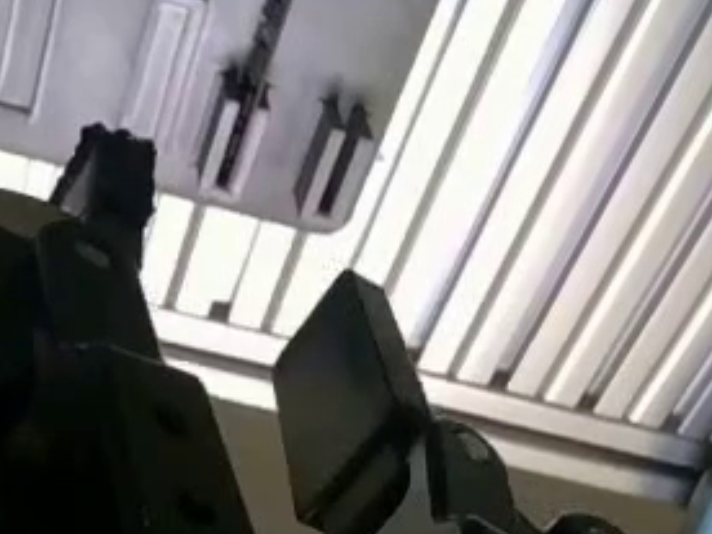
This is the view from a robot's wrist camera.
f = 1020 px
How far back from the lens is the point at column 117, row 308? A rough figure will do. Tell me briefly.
Its depth is about 4 in.

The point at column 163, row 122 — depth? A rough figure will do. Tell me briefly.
13 in.

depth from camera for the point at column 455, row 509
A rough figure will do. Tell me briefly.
I'd estimate 4 in.

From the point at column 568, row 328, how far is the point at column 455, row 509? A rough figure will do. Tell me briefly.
Straight line: 13 in.

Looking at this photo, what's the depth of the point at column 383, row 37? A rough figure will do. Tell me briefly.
Close to 13 in.

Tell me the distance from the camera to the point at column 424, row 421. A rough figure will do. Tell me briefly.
Looks like 5 in.

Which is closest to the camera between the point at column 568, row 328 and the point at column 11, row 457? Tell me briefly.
The point at column 11, row 457 is in front.

